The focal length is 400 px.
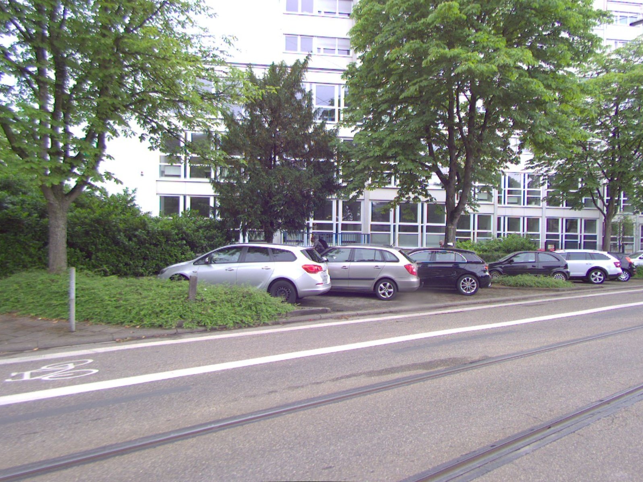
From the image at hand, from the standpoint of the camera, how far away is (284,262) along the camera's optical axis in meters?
9.47

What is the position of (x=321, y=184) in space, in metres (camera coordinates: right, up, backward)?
(0.00, 2.25, -16.26)

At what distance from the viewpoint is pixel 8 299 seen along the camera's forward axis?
7732mm

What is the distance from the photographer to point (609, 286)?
15.8 meters

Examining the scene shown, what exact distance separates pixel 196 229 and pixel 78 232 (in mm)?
3993

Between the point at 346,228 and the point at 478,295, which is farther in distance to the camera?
the point at 346,228

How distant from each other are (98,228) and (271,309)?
25.8ft

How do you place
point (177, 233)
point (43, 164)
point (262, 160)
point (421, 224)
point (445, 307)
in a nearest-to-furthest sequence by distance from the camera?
point (43, 164)
point (445, 307)
point (177, 233)
point (262, 160)
point (421, 224)

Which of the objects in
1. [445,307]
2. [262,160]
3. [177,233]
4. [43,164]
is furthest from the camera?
[262,160]

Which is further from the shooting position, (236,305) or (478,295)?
(478,295)

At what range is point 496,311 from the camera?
29.9 ft

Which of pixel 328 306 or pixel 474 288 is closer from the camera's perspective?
pixel 328 306

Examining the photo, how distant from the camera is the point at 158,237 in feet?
44.4

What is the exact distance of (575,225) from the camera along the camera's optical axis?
119ft

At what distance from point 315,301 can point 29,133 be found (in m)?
7.45

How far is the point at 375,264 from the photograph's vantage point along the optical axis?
11.1 meters

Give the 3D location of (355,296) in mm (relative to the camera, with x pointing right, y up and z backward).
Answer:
(924, -1475, -10996)

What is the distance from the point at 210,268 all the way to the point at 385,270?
187 inches

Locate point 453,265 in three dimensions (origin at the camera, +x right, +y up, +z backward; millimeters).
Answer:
(4182, -742, -12674)

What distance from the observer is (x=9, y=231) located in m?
11.3

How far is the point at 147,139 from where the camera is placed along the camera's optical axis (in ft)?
31.9

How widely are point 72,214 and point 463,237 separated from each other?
107 feet

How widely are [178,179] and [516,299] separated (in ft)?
63.1
